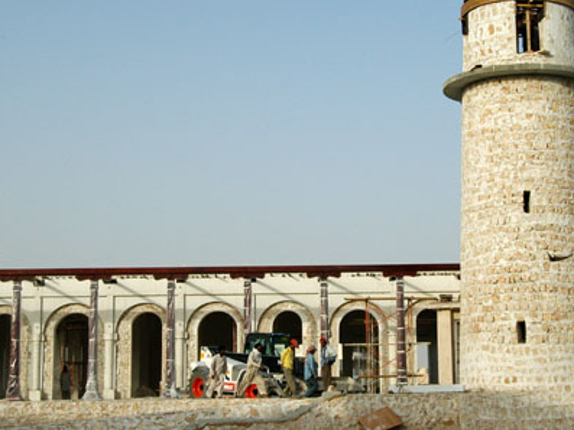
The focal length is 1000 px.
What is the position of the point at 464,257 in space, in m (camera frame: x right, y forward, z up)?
(3.94, 22.16, -0.95)

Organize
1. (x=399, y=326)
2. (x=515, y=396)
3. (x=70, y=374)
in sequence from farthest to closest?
(x=70, y=374), (x=399, y=326), (x=515, y=396)

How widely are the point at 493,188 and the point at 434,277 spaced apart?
12961mm

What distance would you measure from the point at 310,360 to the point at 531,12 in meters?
9.50

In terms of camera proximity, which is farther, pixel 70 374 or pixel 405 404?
pixel 70 374

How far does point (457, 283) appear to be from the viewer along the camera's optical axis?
34096mm

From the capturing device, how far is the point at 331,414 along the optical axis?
68.9ft

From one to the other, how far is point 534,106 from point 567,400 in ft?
20.6

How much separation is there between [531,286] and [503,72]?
4.65 metres

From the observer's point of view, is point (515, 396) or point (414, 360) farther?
point (414, 360)

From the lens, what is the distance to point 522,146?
70.0ft

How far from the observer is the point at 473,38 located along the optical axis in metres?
22.5

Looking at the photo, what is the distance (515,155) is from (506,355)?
4.27 metres

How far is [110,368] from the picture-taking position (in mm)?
35312

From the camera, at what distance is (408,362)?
34.2m

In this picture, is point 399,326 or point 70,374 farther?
point 70,374

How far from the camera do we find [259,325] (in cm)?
3501

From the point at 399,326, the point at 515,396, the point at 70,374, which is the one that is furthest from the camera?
the point at 70,374

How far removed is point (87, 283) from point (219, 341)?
9280 mm

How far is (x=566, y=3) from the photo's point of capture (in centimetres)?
2240

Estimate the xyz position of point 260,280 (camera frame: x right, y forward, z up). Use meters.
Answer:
(-0.90, 35.09, -2.29)

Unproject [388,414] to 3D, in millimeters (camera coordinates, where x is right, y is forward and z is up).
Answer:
(2092, 20778, -4134)

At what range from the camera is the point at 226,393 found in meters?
26.0
